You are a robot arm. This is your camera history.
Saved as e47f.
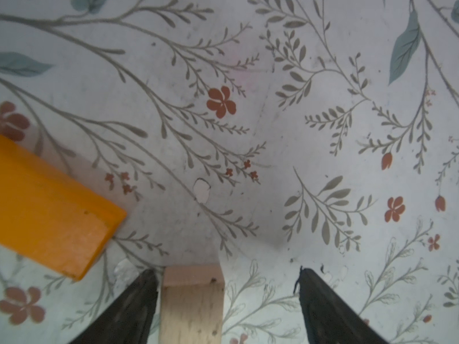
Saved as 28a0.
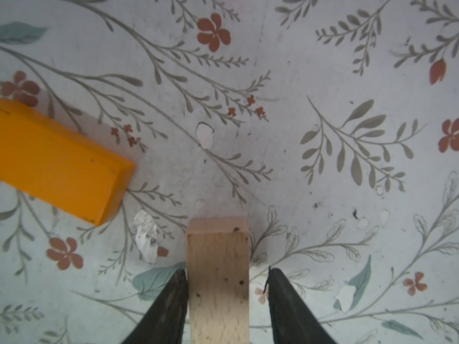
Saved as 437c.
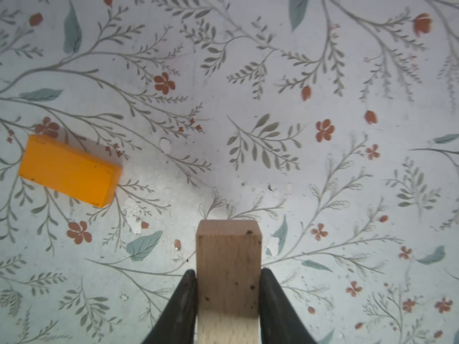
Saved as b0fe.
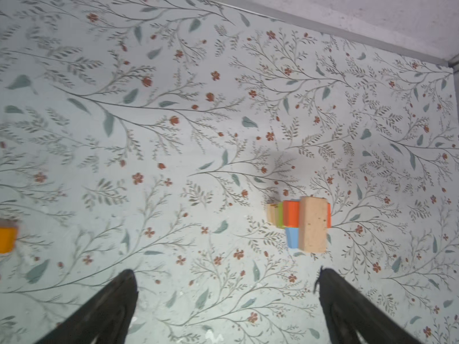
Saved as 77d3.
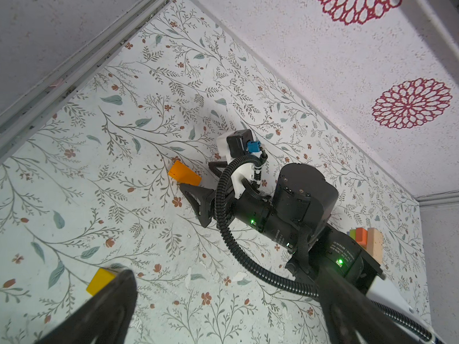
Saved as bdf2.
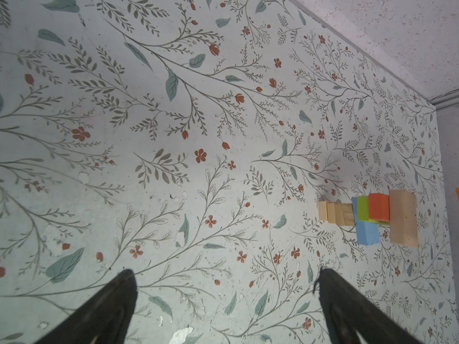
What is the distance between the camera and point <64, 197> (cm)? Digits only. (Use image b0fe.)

28.0

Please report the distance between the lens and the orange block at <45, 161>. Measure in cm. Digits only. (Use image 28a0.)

8.1

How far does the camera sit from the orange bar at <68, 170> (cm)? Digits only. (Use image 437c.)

13.4

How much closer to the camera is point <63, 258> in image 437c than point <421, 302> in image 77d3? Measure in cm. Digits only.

46.5

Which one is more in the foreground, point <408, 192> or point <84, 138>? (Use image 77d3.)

point <84, 138>

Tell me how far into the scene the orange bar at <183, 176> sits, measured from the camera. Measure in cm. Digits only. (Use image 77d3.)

36.2

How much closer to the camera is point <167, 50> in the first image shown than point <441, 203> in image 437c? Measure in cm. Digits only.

8.0

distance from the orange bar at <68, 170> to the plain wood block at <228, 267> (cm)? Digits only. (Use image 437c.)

12.6

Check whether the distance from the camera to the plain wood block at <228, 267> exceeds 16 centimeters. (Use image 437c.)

no

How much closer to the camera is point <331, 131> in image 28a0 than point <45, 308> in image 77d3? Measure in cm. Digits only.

15.4

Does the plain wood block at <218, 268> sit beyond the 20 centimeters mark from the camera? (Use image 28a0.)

no

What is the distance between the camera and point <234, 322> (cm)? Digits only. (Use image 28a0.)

9.3

